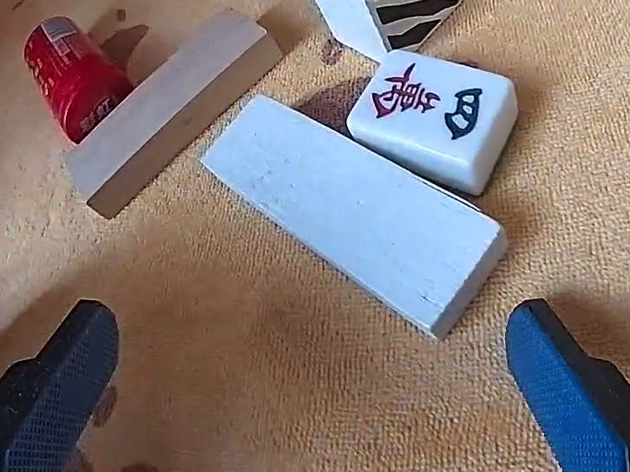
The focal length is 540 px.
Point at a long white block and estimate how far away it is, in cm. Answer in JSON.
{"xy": [415, 244], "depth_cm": 12.1}
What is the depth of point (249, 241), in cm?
15.6
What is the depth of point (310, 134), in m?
0.150
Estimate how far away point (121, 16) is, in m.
0.264
